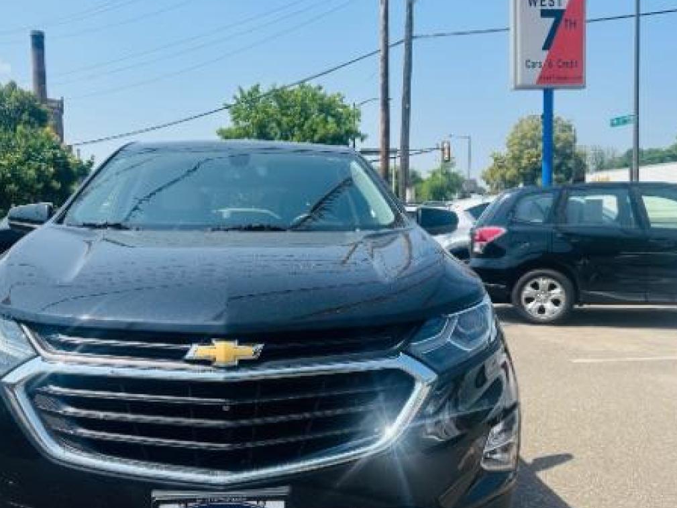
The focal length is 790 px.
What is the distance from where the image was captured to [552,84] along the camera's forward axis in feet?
45.6

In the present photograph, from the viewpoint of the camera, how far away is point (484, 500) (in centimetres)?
231

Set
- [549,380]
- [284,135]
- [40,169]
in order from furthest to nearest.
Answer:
[284,135], [40,169], [549,380]

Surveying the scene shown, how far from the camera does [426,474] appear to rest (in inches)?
85.1

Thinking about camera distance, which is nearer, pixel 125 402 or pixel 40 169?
pixel 125 402

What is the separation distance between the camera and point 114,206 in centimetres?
348

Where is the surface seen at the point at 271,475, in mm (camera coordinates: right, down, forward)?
(-175, 578, 2048)

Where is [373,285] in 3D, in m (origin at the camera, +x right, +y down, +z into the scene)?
(0.10, 0.10, 2.40)

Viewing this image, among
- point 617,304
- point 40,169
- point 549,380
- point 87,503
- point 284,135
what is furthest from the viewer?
point 284,135

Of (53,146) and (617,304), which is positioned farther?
(53,146)

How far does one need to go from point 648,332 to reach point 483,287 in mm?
6290

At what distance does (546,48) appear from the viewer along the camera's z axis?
1373 cm

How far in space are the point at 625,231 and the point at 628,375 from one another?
278 centimetres

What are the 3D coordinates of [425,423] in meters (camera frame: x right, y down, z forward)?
(0.24, 0.46, 2.16)

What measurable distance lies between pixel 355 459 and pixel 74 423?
0.76 metres

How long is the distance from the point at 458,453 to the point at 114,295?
3.51ft

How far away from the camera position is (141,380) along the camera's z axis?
2.07 metres

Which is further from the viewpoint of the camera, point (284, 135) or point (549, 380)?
point (284, 135)

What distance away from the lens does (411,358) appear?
7.23 feet

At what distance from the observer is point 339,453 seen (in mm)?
2103

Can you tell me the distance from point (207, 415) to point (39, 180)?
1190 inches

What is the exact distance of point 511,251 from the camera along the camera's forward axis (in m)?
8.88

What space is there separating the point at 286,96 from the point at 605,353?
1535 inches
